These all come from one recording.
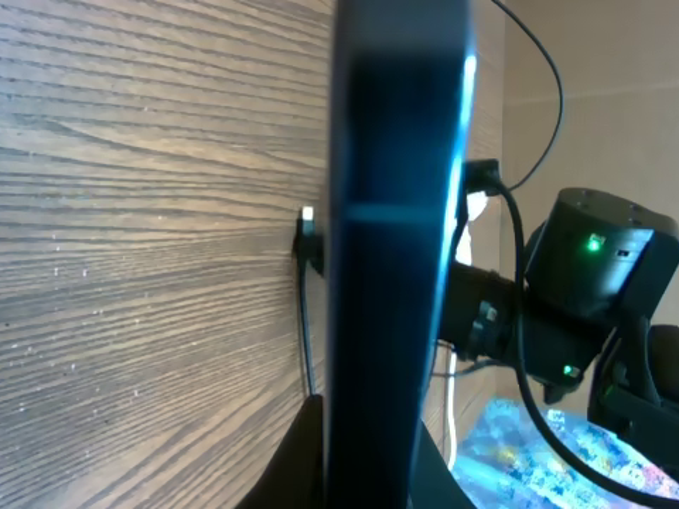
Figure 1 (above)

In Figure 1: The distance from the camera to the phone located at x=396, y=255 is 0.045 meters.
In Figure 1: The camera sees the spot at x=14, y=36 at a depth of 0.183 meters.
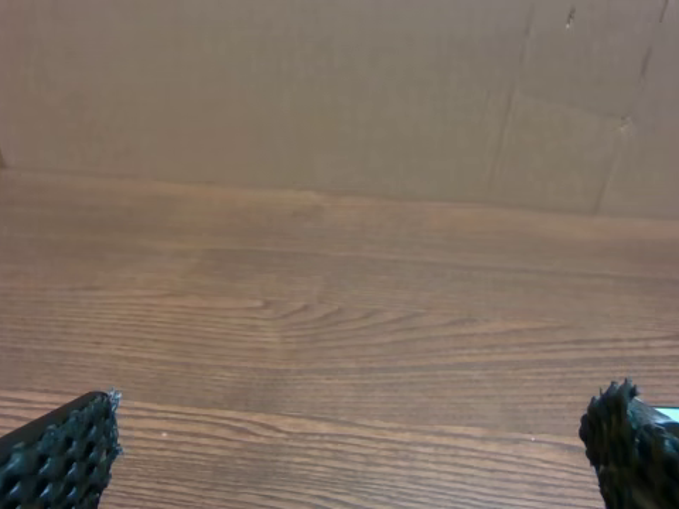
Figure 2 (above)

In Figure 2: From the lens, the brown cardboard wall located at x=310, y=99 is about 0.573 meters away.
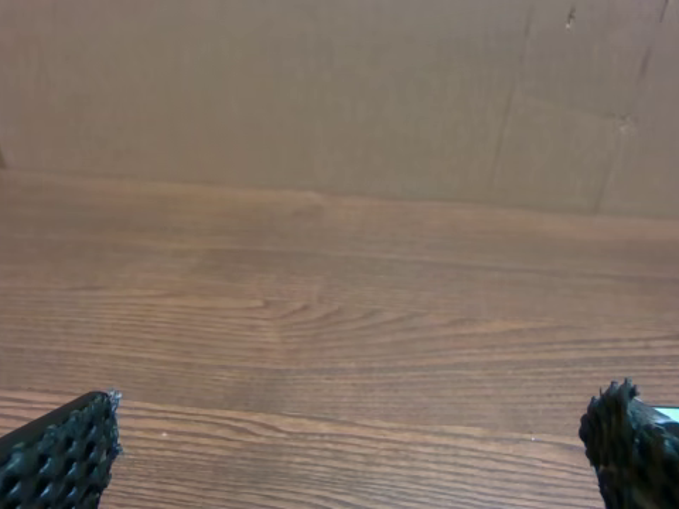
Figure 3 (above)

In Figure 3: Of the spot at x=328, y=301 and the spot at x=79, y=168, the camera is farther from the spot at x=79, y=168.
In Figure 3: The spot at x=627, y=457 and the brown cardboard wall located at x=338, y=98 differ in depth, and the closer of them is the spot at x=627, y=457.
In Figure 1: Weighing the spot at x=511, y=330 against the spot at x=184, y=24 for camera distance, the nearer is the spot at x=184, y=24.
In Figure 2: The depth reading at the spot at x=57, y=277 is 0.422 meters.
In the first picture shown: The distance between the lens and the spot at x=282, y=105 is 0.327 meters.
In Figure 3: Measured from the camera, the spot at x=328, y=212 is 0.569 meters away.
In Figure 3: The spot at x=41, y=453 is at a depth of 0.068 meters.
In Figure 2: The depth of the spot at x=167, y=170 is 0.628 meters.
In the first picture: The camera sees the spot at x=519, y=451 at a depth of 0.984 meters.
